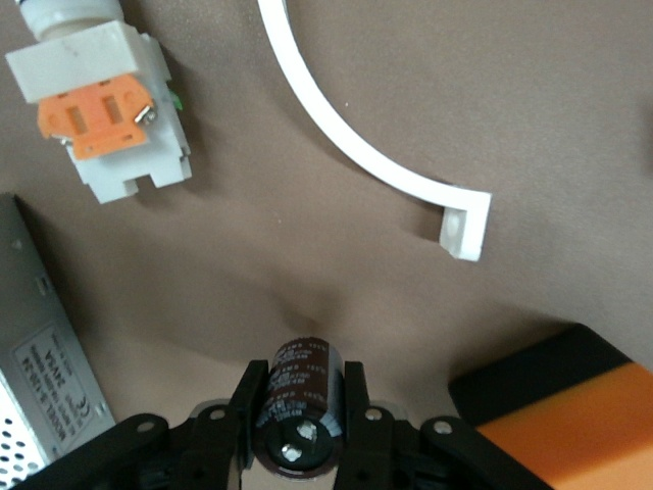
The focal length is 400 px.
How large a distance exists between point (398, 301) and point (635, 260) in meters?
0.101

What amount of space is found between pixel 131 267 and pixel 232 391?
7.2 centimetres

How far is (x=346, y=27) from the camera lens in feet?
0.449

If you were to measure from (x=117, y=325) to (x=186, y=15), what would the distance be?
0.126 metres

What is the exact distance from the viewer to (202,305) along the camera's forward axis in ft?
0.553

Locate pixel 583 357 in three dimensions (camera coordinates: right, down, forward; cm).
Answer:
(10.1, 4.3, 15.6)

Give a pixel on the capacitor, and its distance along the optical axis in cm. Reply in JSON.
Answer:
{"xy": [299, 409], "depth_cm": 12.3}

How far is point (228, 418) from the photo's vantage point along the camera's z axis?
116mm

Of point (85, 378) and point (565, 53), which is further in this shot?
point (85, 378)

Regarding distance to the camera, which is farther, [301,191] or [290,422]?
[301,191]

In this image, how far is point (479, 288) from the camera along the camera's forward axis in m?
0.168

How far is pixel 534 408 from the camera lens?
143 mm

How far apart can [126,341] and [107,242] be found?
1.78 inches

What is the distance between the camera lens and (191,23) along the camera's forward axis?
136 millimetres

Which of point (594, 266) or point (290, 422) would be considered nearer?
point (290, 422)

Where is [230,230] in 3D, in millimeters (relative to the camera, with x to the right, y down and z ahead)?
(-40, -8, 159)

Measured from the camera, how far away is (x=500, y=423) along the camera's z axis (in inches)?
5.66

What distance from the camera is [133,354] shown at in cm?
17.4
